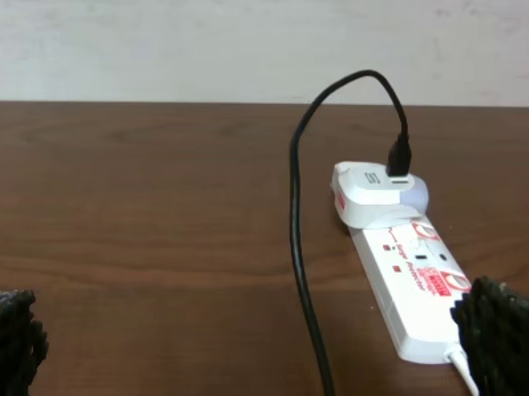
lateral gap to the white adapter at <372, 185> - right 106 millimeters
the strip at <419, 281> left/right of gripper - right
the white adapter at <372, 185> distance along gripper axis - 231 millimeters
